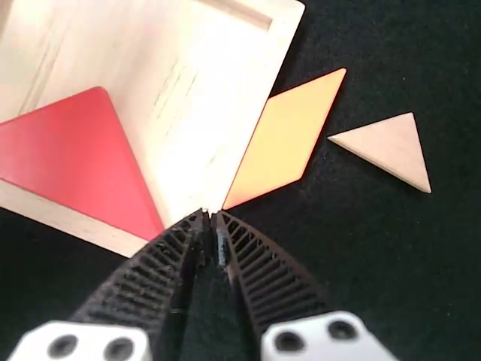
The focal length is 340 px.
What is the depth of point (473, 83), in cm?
14.9
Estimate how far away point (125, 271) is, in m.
0.096
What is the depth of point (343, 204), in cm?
14.9
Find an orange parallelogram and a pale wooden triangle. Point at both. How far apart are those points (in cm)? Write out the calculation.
Orange parallelogram: at (289, 144), depth ≈ 14.0 cm
Pale wooden triangle: at (387, 147), depth ≈ 14.1 cm
Offset across the image ≈ 4.0 cm
Depth offset = 14.1 - 14.0 = 0.1 cm
Straight-line distance = √(offset across the image² + depth offset²) = √(4.0² + 0.1²) = 4.0 cm
